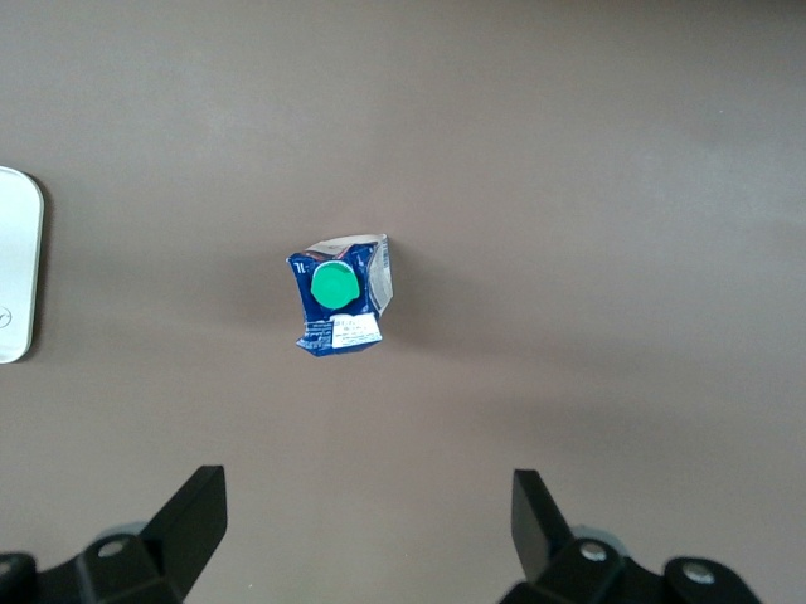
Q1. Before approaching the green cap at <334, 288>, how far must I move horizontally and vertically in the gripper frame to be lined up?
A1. Left 3.8 centimeters, up 4.9 centimeters

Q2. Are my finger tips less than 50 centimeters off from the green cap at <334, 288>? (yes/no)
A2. Yes

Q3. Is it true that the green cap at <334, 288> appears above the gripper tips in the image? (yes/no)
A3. Yes

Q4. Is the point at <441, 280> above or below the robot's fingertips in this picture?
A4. Above

